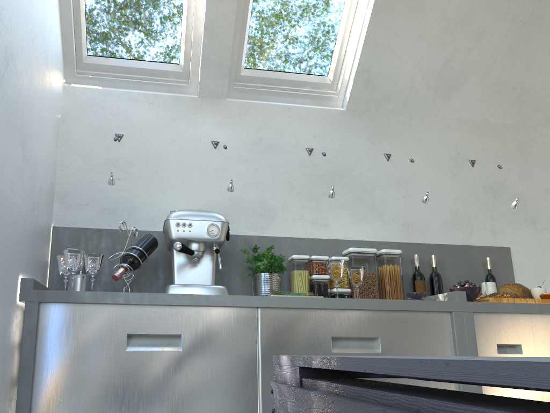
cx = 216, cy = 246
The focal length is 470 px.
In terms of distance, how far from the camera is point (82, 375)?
6.51 feet

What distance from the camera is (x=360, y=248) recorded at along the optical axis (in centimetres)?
274

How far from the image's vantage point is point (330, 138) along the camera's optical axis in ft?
9.93

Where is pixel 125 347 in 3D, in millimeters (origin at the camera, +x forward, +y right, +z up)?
(2035, -401, -435)

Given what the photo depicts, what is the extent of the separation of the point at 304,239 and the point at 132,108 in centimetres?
131

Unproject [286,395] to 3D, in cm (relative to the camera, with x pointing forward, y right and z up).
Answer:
(64, 9, -20)

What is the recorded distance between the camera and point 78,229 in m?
2.65

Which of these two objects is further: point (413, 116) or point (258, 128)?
point (413, 116)

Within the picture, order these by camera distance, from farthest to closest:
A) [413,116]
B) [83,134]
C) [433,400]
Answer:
[413,116], [83,134], [433,400]

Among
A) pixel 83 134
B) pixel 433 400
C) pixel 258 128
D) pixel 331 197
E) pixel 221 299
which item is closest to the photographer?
pixel 433 400

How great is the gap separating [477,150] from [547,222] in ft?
2.16

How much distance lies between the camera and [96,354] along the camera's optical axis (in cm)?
201

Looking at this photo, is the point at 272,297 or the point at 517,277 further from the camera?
the point at 517,277

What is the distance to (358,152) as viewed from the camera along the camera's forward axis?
9.96ft

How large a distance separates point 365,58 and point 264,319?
183 centimetres

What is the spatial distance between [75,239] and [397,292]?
1865 millimetres

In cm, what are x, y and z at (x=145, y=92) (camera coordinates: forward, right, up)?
(291, -43, 96)

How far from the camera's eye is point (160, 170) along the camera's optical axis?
281 cm

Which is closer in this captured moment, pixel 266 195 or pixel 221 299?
pixel 221 299

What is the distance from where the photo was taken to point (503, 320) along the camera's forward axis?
2.33m

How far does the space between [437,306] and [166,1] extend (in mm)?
2262

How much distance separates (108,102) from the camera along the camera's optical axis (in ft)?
9.37

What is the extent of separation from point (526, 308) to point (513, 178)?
1223 mm
